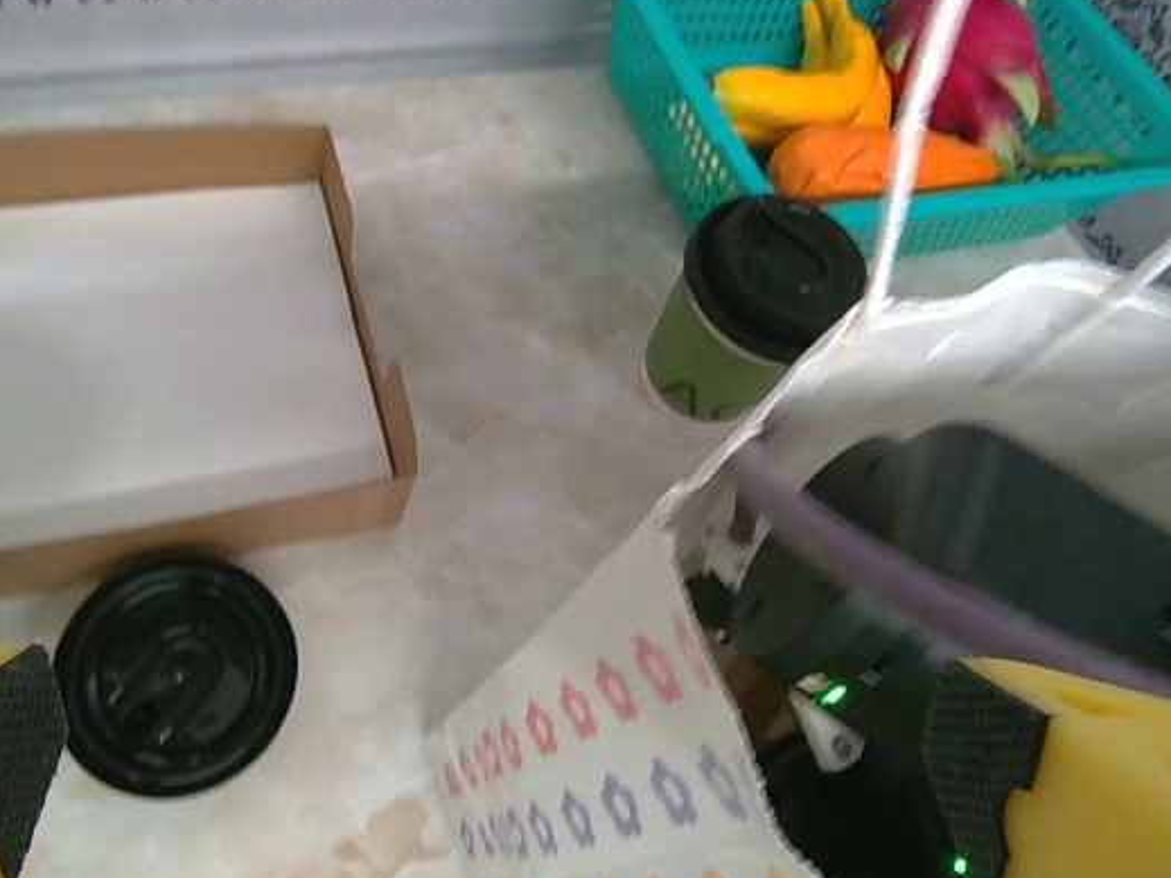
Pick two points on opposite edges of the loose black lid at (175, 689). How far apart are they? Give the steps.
True span ≈ 8.9 cm
Edge pixels: (175, 554), (175, 795)
Apparent span = 795 - 554 = 241 px
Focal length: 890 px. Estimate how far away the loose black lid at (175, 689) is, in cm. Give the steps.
Distance from the camera = focal length · true span / apparent span = 890 · 8.9 / 241 = 32.9 cm
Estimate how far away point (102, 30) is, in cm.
52.6
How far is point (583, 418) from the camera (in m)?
0.476
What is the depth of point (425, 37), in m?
0.608
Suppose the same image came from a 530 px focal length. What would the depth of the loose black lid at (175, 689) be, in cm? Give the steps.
Distance from the camera = focal length · true span / apparent span = 530 · 8.9 / 241 = 19.6 cm
